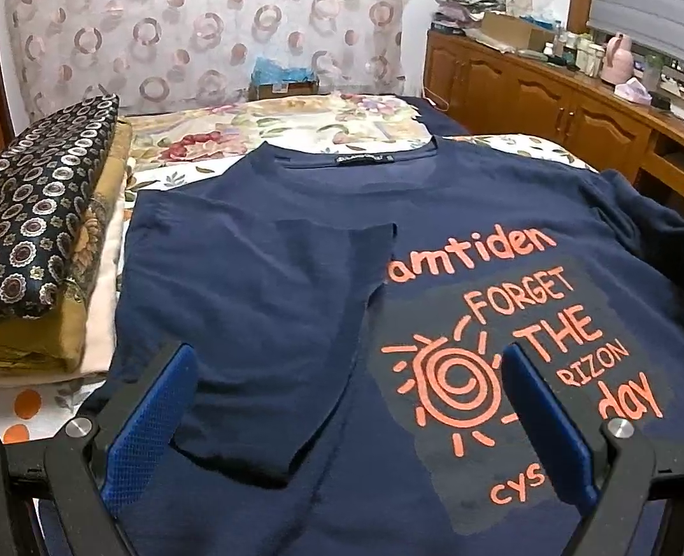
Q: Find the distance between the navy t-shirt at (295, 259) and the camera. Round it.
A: 0.26 meters.
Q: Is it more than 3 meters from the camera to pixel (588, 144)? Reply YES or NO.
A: NO.
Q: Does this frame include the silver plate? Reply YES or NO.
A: NO.
